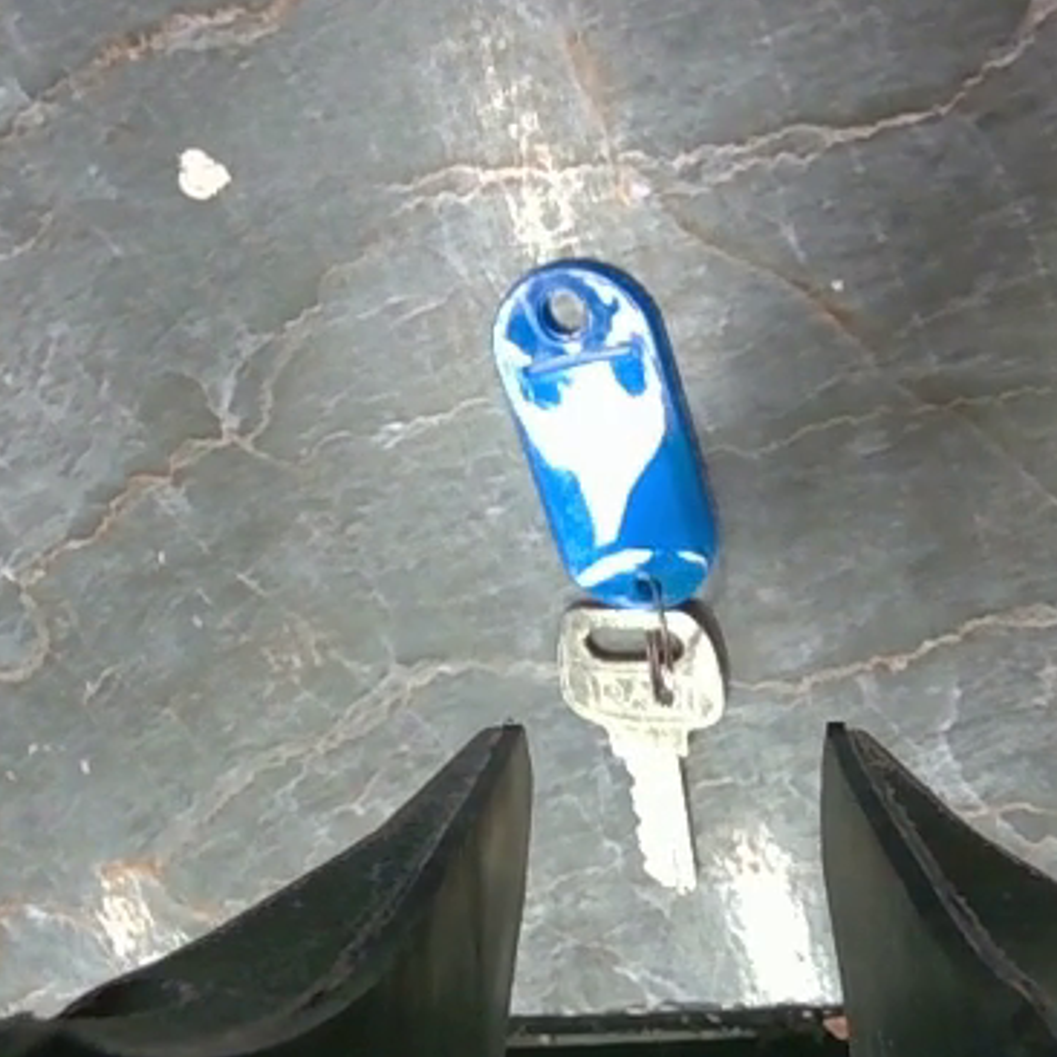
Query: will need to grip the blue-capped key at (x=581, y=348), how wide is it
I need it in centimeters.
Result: I'd say 2 centimeters.
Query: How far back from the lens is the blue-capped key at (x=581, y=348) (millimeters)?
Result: Close to 159 millimeters.
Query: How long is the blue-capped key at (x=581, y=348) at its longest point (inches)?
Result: around 2 inches
